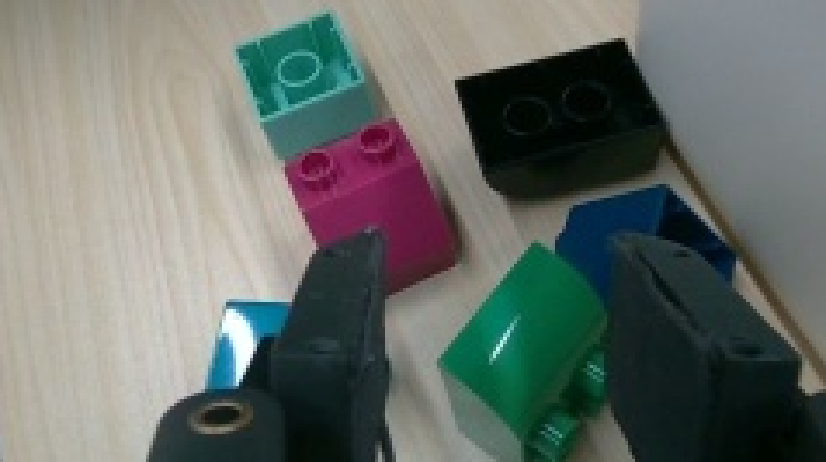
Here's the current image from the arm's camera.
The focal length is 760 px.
Measured across, the black block at column 560, row 119 comes to 0.047 m.
The straight-line distance between the mint-green block at column 307, row 81 and the green block at column 525, row 356 is 0.110 m.
In camera coordinates, the black block at column 560, row 119 has a depth of 0.199 m.
From where the picture was taken, the mint-green block at column 307, row 81 is about 0.213 m away.
The 3D distance between the black block at column 560, row 119 and the magenta block at column 373, row 196 comes to 0.055 m.
